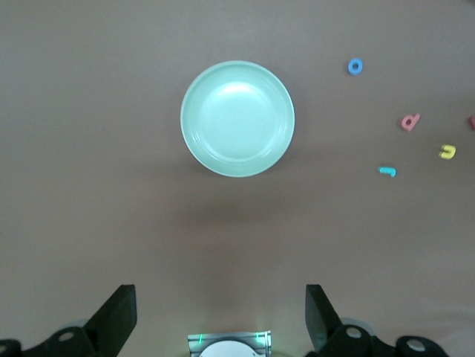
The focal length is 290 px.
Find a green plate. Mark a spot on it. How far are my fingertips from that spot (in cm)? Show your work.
Where the fingertips would meet: at (221, 290), depth ≈ 16.4 cm
Green plate: at (238, 117), depth ≈ 51.8 cm
Ahead = object depth - fingertip depth = 51.8 - 16.4 = 35.4 cm
Right of the fingertips ≈ 0.8 cm
Down from the fingertips ≈ -17.8 cm
Distance = √(ahead² + right² + down²) = √(35.4² + 0.8² + (-17.8)²) = 39.6 cm
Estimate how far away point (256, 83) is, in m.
0.501
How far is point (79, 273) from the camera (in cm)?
61.1
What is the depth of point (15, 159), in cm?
53.8
